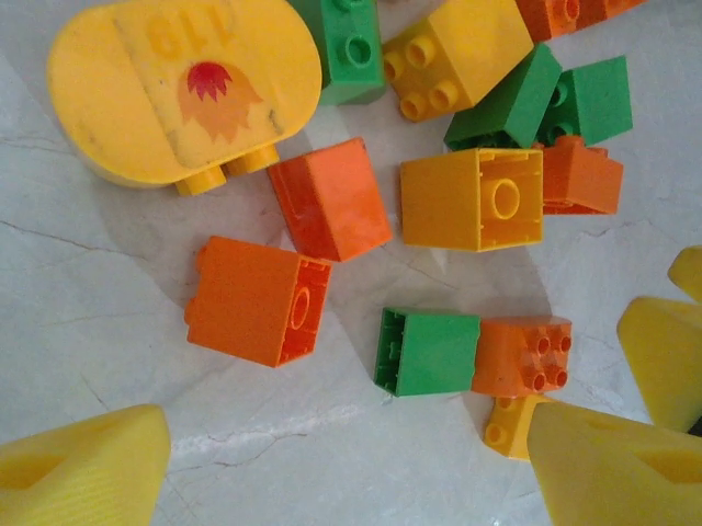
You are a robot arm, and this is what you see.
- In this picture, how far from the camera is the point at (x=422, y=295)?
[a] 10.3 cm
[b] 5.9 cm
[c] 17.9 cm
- c
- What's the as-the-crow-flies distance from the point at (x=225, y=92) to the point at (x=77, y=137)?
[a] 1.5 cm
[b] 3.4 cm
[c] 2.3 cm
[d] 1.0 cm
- b
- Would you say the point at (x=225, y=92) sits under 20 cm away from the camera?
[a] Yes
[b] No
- a
